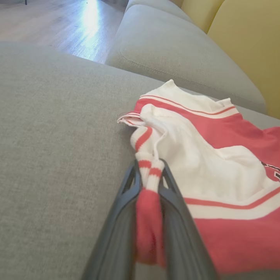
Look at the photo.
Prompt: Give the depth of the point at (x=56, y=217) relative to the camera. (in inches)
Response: Approximately 5.5 in

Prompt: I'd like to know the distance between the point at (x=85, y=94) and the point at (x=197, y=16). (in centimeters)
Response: Approximately 181.0 cm

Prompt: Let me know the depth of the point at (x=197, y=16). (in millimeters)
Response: Approximately 1653 mm

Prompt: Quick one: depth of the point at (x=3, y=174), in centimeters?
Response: Approximately 15.4 cm

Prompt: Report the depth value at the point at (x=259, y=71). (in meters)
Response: Approximately 0.775 m

